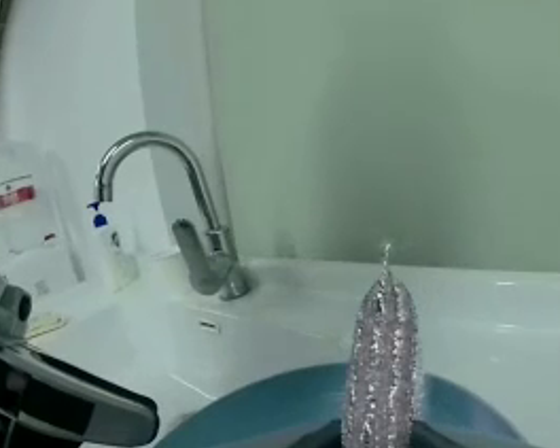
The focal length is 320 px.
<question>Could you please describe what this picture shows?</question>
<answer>A sparkly, silvery-pink ridged object stands upright in front of a round blue item by a white sink, with a chrome tap, a pump bottle and part of a dark gripper to the left.</answer>
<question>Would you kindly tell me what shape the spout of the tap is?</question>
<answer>A curved, upside-down U</answer>
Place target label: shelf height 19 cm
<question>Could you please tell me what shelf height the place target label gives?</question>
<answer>19 cm</answer>
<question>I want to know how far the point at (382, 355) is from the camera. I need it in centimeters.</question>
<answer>~8.8 cm</answer>
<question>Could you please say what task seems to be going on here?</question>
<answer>It looks like a washing or cleaning task at a sink, though the exact step isn't clear.</answer>
